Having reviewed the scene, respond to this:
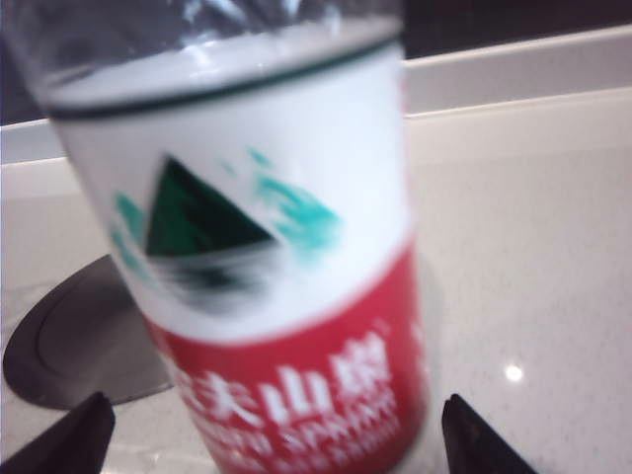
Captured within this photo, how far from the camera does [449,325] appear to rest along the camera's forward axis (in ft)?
0.643

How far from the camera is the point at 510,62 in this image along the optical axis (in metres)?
0.412

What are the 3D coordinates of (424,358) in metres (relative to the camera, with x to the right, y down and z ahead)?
(0.041, 0.049, 0.178)

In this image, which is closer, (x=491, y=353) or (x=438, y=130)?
(x=491, y=353)

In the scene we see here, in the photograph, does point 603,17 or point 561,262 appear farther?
point 603,17

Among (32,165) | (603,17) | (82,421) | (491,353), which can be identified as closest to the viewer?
(82,421)

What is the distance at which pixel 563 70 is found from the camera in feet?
1.322

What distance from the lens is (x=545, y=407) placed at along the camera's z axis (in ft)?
0.501

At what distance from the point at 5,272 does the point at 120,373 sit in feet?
0.641

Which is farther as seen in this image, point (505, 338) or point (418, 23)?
point (418, 23)

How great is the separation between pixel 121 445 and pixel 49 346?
0.097 meters

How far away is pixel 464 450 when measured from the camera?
0.087 meters

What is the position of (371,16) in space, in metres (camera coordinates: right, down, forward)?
(0.048, -0.212, 0.436)

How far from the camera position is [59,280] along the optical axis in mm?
306

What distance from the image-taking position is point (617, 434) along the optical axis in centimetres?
13.9

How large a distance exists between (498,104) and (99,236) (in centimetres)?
37.6

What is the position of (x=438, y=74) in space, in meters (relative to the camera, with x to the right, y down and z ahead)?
(0.113, -0.155, 0.433)

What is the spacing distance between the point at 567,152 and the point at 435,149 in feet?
0.329

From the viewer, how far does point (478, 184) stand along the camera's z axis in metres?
0.311

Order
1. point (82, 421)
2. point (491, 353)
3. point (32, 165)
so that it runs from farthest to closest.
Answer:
1. point (32, 165)
2. point (491, 353)
3. point (82, 421)

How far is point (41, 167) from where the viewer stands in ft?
2.018

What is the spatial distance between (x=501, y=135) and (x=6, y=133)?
651 mm

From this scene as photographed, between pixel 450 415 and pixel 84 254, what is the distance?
31.7cm
